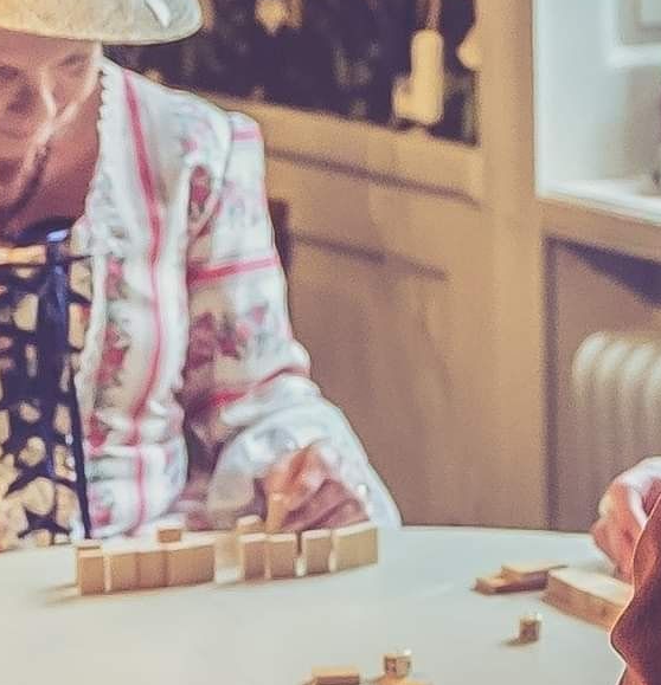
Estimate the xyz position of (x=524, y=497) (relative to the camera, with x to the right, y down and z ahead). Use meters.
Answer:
(0.28, 0.23, 3.25)

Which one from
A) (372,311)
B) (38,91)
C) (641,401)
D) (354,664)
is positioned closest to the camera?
(354,664)

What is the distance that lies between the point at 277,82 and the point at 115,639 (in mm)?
1977

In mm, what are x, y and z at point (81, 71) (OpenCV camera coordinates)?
(-271, -294, 2400)

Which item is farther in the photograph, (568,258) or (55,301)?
(568,258)

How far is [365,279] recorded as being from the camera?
3573 mm

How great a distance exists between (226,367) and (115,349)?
0.15 m

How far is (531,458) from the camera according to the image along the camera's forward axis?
10.5 feet

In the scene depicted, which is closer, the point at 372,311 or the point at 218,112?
the point at 218,112

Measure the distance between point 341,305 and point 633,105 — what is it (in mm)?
706

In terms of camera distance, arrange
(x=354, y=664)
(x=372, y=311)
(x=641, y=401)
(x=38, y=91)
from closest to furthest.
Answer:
(x=354, y=664) → (x=38, y=91) → (x=641, y=401) → (x=372, y=311)

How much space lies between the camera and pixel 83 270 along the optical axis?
96.0 inches

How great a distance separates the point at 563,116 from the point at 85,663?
56.7 inches

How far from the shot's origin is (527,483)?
323 cm

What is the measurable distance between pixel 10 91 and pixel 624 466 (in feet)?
3.57

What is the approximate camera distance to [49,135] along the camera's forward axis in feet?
7.97

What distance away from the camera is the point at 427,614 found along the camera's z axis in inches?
79.1

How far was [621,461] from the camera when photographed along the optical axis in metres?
3.03

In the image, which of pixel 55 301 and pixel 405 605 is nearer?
pixel 405 605

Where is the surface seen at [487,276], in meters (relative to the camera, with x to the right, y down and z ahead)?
(0.23, -0.10, 3.24)

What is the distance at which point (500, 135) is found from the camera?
3146 millimetres

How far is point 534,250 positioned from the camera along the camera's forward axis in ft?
10.3

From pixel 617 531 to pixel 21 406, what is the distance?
0.70 m
